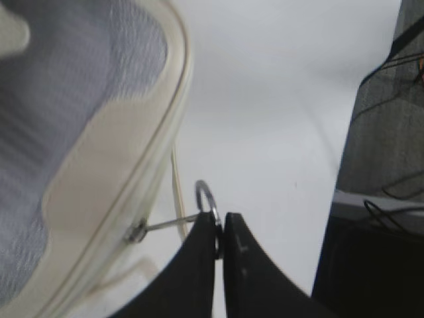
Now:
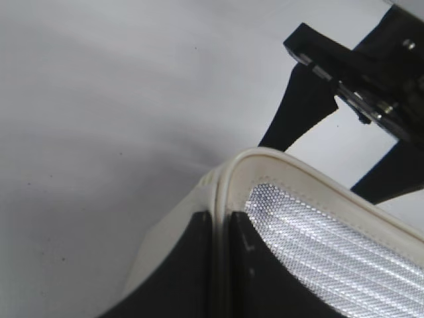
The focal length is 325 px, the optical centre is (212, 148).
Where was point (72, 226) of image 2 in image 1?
out of view
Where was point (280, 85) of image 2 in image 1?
out of view
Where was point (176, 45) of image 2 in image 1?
out of view
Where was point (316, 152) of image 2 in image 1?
[223, 49]
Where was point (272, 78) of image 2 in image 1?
out of view
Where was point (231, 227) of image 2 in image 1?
on the gripper
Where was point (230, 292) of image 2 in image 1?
on the gripper
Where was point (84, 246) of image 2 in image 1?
out of view
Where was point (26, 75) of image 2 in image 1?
out of view
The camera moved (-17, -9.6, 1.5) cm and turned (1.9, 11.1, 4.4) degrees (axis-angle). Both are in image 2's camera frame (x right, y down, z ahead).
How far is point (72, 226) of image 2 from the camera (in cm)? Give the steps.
Same point in image 1: out of view, so can't triangulate
Estimated depth: about 24.0 cm
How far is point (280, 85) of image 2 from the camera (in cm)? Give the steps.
Same point in image 1: out of view, so can't triangulate
Estimated depth: about 35.0 cm
